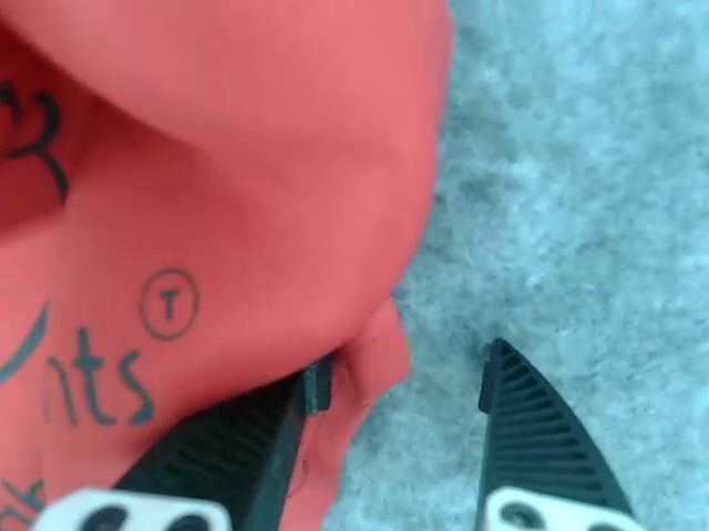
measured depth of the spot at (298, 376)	11 centimetres
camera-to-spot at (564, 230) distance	11 centimetres
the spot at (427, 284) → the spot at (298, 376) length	4 centimetres
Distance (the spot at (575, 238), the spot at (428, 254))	3 centimetres
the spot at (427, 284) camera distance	11 centimetres
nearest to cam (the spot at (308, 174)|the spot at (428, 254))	the spot at (308, 174)
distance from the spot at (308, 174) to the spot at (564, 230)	6 centimetres
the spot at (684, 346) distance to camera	12 centimetres
